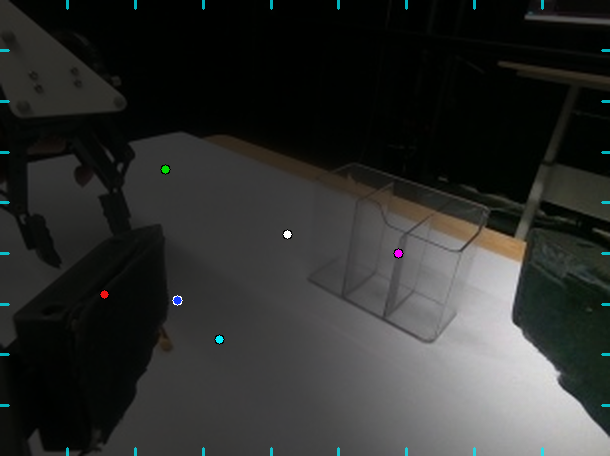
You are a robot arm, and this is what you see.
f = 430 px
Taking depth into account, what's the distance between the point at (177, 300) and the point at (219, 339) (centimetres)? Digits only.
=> 6
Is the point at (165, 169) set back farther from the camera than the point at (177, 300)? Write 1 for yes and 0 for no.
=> 1
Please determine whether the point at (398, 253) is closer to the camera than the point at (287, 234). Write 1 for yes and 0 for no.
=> 1
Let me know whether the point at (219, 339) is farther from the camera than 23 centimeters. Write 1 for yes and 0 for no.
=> 1
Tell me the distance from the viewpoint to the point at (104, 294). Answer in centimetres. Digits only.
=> 7
